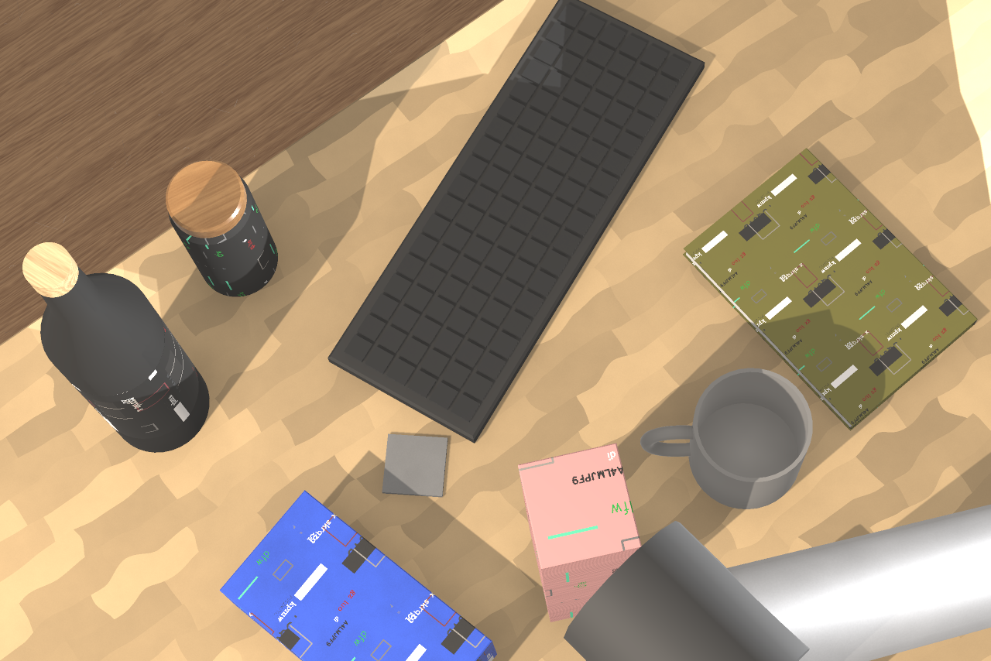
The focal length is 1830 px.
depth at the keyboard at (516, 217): 142 cm
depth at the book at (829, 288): 139 cm
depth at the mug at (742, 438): 136 cm
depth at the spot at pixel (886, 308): 138 cm
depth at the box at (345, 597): 128 cm
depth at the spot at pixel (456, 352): 139 cm
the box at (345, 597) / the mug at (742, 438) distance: 32 cm
